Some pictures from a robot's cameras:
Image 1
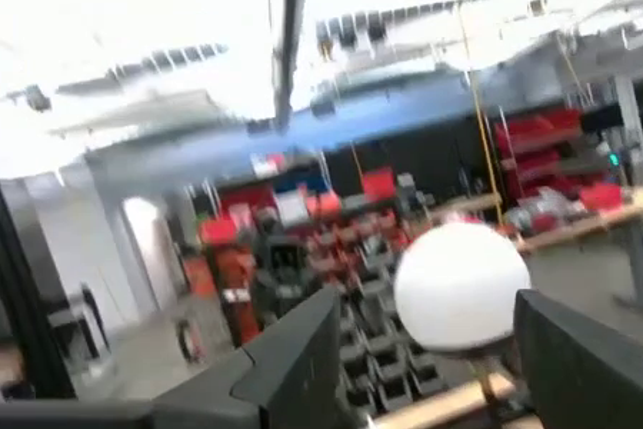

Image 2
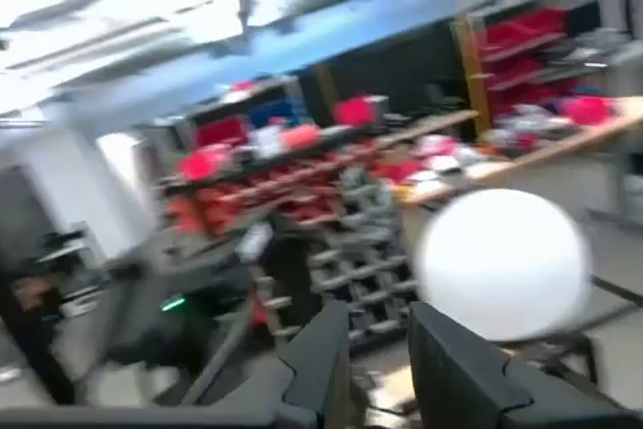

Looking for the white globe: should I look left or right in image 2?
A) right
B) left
A) right

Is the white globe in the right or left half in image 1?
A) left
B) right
B) right

